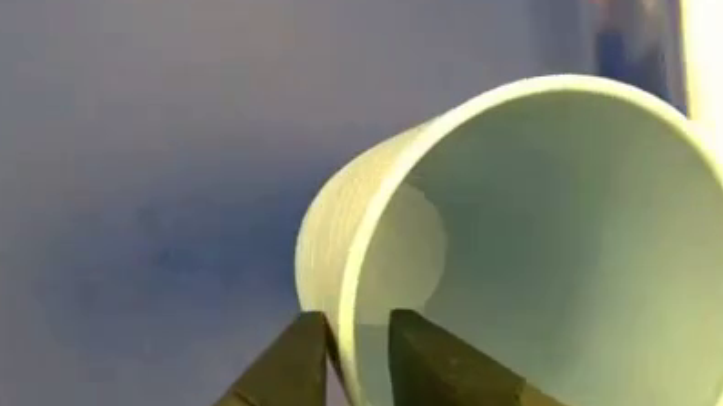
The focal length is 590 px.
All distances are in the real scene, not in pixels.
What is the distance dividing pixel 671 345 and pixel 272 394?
0.086 metres

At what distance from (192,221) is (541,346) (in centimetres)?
10.9

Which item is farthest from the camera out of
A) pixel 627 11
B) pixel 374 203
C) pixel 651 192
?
pixel 627 11

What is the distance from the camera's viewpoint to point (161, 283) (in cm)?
18.1

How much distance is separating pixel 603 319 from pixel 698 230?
1.13 inches

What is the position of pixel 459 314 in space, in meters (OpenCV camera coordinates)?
(0.028, 0.032, 0.171)

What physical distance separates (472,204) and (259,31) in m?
0.086

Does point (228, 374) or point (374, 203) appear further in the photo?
point (228, 374)

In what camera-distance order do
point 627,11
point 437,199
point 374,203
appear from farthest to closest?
point 627,11, point 437,199, point 374,203

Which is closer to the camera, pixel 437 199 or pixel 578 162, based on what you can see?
pixel 578 162

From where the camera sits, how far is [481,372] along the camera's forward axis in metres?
0.082

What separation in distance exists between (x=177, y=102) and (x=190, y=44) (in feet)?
0.060

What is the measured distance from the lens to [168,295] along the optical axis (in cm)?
18.2

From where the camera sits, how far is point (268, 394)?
0.071 meters

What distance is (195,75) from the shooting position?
182 mm

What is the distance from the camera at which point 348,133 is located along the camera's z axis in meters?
0.197

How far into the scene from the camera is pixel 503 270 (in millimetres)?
160

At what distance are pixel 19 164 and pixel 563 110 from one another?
0.494ft

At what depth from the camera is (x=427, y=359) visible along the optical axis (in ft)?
0.287

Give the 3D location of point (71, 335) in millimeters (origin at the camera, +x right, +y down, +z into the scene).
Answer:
(-91, 41, 174)

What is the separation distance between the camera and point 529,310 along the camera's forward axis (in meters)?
0.150

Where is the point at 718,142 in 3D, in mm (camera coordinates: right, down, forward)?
(132, -22, 232)

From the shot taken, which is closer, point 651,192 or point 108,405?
point 651,192
